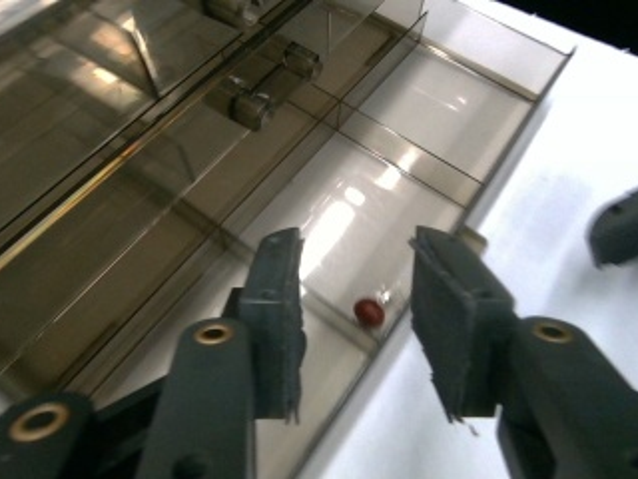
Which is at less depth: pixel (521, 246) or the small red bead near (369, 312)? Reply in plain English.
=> Comparing pixel (521, 246) with the small red bead near (369, 312), the nearer to the camera is the small red bead near (369, 312).
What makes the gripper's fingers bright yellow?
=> They aren't yellow; they're dark grey or black.
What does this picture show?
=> Two dark gripper fingers reach over a clear, divided container on a white surface, with a small dark red object in one of its compartments.
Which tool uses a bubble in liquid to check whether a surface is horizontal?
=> A spirit level
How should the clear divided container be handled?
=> Hold it level with a gentle grip so its contents don't spill and its clear walls don't crack or scratch.
